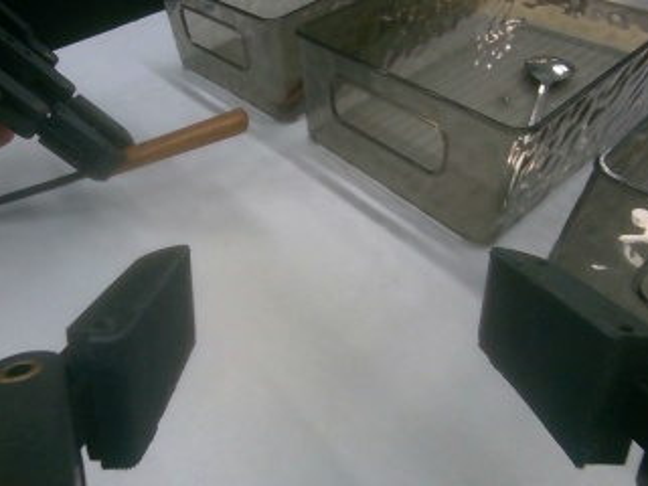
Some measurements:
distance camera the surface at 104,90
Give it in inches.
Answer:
14.8 in
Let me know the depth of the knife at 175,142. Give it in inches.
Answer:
9.6 in
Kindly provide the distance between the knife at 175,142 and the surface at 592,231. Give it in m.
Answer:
0.208 m
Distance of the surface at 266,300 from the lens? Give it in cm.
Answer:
22.7 cm
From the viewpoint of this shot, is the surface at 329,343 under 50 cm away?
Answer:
yes
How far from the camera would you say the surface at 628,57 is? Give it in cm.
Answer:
21.8 cm
